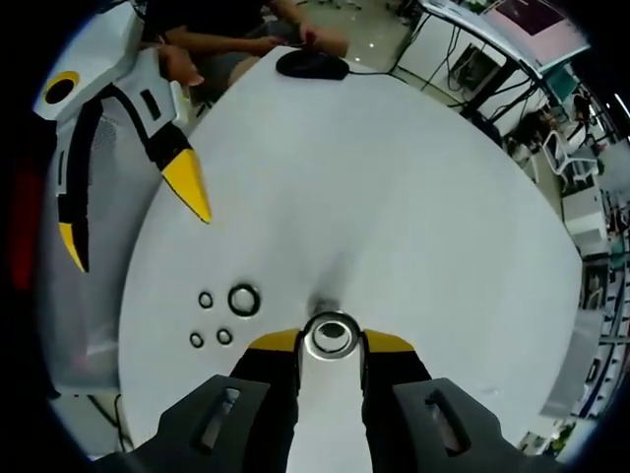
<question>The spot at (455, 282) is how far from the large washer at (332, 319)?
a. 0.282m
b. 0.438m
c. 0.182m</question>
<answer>c. 0.182m</answer>
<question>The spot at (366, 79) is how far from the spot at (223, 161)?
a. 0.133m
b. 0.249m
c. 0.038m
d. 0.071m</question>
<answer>b. 0.249m</answer>
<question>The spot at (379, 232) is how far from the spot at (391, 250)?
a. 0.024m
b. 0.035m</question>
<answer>a. 0.024m</answer>
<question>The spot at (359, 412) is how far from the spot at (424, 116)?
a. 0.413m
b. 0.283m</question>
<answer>a. 0.413m</answer>
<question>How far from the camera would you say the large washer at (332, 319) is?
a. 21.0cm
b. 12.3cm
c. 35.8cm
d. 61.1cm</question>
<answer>b. 12.3cm</answer>
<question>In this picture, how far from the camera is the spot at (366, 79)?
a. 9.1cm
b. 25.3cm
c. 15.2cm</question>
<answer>b. 25.3cm</answer>
